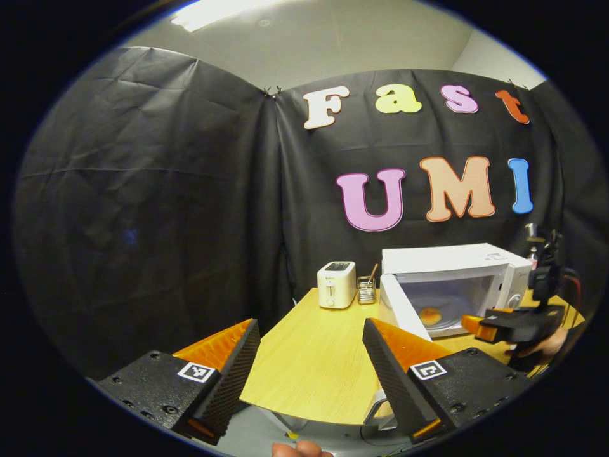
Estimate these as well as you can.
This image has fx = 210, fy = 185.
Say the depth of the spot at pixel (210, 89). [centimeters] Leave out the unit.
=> 60.8
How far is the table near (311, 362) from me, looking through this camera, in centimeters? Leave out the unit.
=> 40.4
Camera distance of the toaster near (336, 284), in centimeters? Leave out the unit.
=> 67.8
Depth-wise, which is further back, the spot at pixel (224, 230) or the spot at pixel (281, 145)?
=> spot at pixel (281, 145)
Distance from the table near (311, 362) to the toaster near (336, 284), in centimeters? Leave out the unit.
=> 33.0
